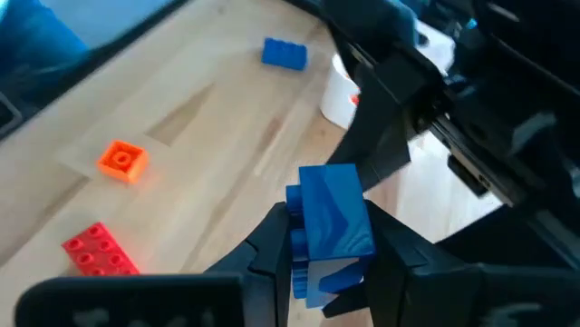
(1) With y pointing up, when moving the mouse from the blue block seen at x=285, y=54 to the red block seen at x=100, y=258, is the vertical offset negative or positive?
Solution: Negative
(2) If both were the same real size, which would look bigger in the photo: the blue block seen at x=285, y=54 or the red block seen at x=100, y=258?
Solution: The red block
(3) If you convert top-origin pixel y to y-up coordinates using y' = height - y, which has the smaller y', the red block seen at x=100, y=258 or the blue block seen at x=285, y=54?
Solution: The red block
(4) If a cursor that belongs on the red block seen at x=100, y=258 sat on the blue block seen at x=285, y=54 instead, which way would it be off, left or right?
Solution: Right
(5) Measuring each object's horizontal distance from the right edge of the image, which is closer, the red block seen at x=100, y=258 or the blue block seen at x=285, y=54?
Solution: The blue block
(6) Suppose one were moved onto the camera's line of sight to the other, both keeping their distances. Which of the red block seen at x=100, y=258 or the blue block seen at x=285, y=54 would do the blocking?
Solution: The red block
